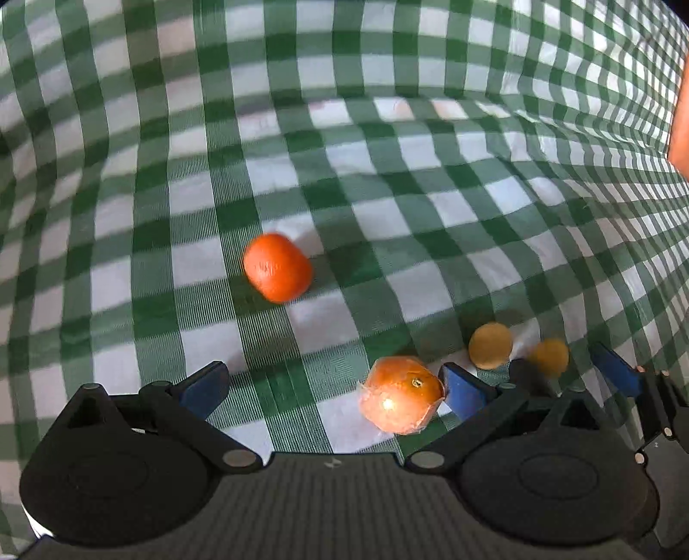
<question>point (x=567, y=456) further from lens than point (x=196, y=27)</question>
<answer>no</answer>
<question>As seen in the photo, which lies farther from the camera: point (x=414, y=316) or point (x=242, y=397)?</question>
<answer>point (x=414, y=316)</answer>
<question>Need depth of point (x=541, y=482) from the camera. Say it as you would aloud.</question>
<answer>four centimetres</answer>
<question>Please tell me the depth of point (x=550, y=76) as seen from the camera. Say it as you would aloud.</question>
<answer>twenty-eight centimetres</answer>
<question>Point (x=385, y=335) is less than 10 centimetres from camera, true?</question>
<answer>no</answer>
